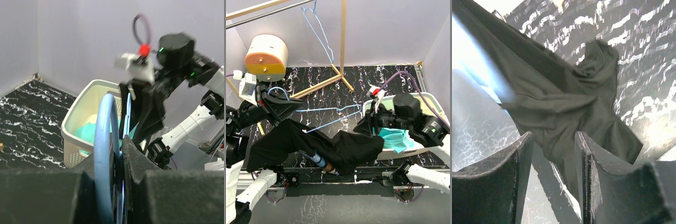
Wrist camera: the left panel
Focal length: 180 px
* **nearer the camera, the point at (74, 117) or the point at (127, 90):** point at (127, 90)
* **larger camera distance the hook at (106, 140) or the point at (143, 50):** point at (143, 50)
* **the point at (205, 196) depth estimate (millimetres):** 29
* **the point at (191, 18) depth (from camera) (millimetres):** 664
